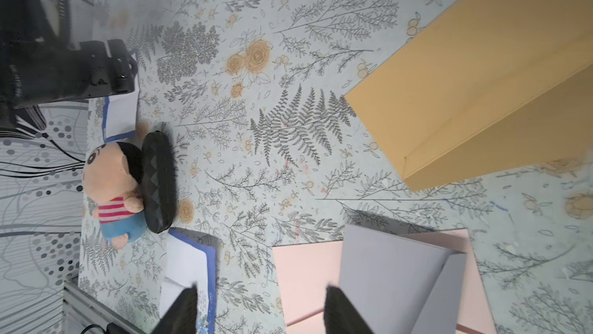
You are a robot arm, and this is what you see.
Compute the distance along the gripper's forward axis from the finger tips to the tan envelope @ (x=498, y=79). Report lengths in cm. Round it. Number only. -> 18
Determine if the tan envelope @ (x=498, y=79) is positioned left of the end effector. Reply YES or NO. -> NO
